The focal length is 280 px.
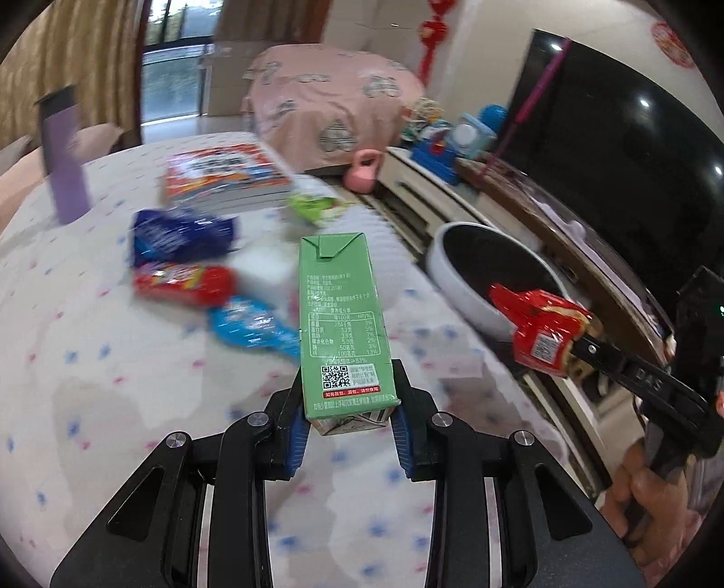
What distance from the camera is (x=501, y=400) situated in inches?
8.03

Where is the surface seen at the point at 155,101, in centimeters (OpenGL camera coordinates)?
(-228.5, 232.3, -208.6)

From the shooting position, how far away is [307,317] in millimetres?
106

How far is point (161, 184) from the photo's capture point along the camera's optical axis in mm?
326

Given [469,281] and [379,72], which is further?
[379,72]

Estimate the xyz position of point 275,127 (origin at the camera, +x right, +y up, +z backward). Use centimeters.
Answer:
(-37.9, 88.5, -123.3)

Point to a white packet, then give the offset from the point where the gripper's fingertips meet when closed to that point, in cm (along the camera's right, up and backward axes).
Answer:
(266, 272), offset (-6.4, 5.4, -8.1)

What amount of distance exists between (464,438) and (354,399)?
37mm

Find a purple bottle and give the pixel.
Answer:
(64,163)

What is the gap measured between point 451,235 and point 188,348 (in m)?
0.332

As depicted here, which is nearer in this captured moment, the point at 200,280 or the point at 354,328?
the point at 354,328

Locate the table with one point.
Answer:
[113, 384]

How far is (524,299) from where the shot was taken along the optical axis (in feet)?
0.531

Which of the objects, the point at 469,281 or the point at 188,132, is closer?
the point at 469,281

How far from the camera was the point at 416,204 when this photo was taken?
4.036ft

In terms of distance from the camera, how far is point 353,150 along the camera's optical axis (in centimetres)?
135.3

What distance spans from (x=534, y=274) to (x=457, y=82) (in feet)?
4.854

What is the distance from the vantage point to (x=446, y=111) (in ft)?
4.238

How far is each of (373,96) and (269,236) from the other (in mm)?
1380

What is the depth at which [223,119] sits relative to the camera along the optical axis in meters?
2.526
